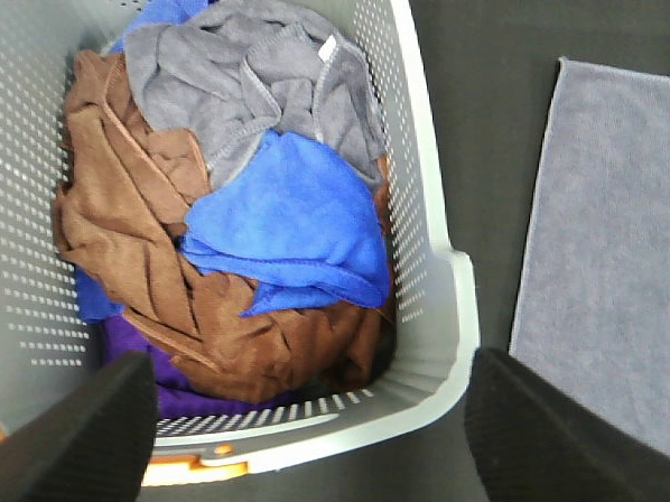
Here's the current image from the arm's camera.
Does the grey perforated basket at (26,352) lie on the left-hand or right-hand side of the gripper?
I'd say left.
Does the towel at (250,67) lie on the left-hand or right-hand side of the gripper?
I'd say left.
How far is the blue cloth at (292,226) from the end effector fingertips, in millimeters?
293 millimeters, roughly.
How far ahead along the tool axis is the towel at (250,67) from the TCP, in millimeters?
365 millimeters along the approach axis.
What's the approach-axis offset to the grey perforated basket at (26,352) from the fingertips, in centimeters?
Close to 18.9 centimeters.
